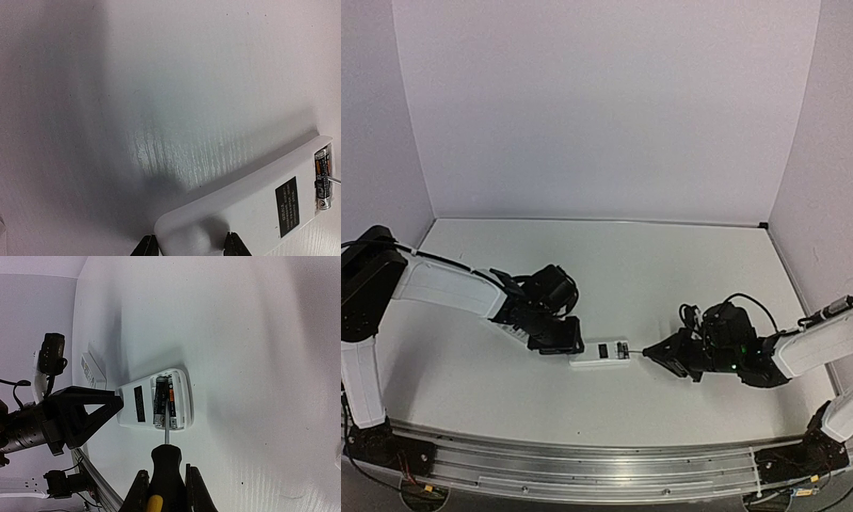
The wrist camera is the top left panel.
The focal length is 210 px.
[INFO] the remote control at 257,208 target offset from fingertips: right 3 cm / up 1 cm / forward 1 cm
